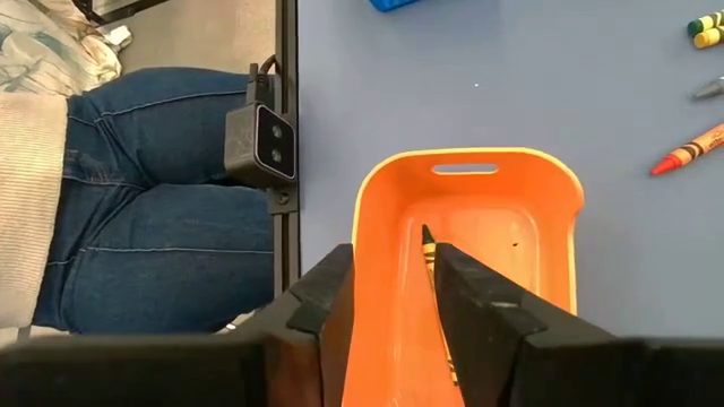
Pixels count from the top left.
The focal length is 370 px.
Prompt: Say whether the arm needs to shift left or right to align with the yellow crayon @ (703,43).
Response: Right.

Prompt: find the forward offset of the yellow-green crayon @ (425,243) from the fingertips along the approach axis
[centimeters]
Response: 10.7 centimeters.

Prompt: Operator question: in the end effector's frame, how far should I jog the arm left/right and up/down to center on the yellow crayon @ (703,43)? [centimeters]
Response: Right 17.9 centimeters, then up 6.6 centimeters.

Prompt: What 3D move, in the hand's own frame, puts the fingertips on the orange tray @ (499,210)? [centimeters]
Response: Right 7.0 centimeters, then down 2.7 centimeters, then forward 10.8 centimeters.

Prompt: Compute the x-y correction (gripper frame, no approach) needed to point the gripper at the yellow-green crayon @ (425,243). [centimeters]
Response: Right 2.8 centimeters, then down 4.7 centimeters.

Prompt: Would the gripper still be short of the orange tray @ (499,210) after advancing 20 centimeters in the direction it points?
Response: No.

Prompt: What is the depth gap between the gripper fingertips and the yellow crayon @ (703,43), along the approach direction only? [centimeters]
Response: 12.8 centimeters.

